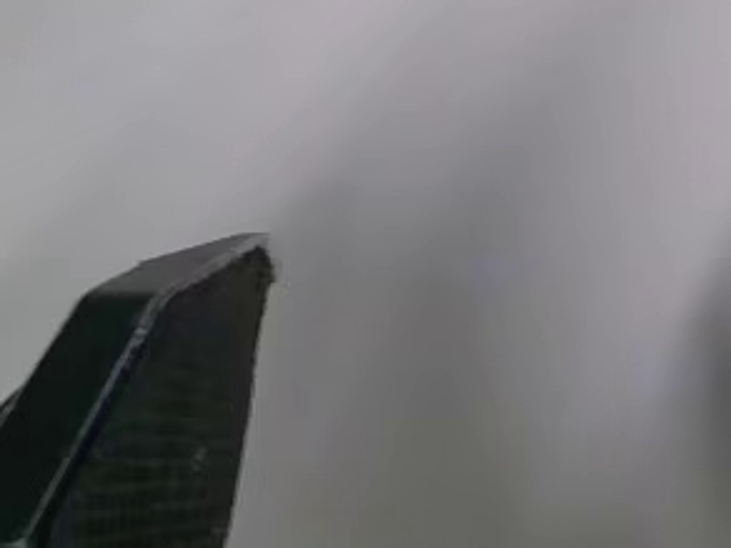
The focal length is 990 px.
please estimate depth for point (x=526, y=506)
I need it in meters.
0.148 m
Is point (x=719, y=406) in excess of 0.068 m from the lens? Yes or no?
yes
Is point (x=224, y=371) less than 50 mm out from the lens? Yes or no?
no
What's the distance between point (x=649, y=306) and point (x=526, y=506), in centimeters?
4.1 cm
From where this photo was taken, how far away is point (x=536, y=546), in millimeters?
145 mm
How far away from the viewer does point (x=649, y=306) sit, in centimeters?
16.5 cm
